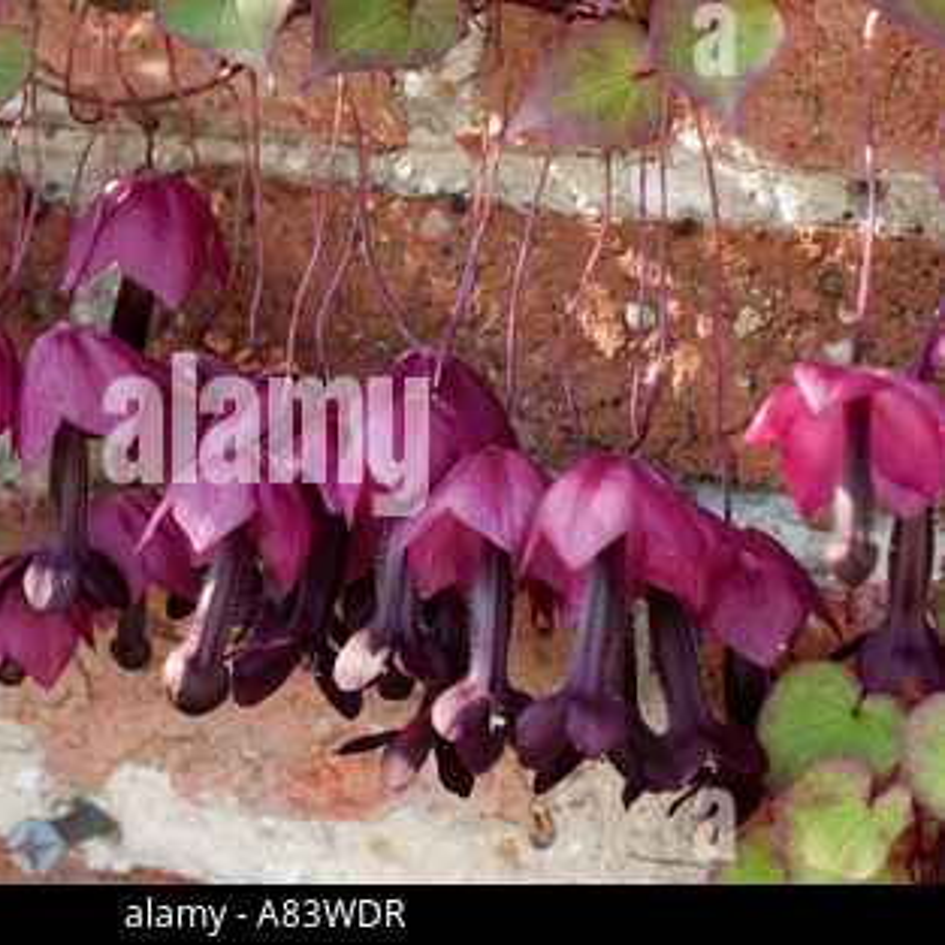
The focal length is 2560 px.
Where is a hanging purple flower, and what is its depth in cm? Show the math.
Location: (596, 590)
Endpoints: (563, 777), (626, 457)
Span in pixels = √((626 - 563)² + (777 - 457)²) = 326 px
Real span ≈ 5.6 cm
Distance = focal length × real span / span in pixels = 2560 × 5.6 / 326 = 44.0 cm
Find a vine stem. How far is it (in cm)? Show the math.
Location: (717, 321)
Endpoints: (698, 110), (726, 520)
Span in pixels = √((726 - 698)² + (520 - 110)²) = 411 px
Real span ≈ 7.7 cm
Distance = focal length × real span / span in pixels = 2560 × 7.7 / 411 = 48.0 cm
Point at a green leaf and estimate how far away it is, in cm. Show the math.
Location: (596, 89)
Endpoints: (511, 128), (650, 67)
Span in pixels = √((650 - 511)² + (128 - 67)²) = 152 px
Real span ≈ 2.8 cm
Distance = focal length × real span / span in pixels = 2560 × 2.8 / 152 = 47.2 cm
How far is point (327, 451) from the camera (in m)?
0.461
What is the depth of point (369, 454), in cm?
45.2
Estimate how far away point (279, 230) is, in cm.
56.2
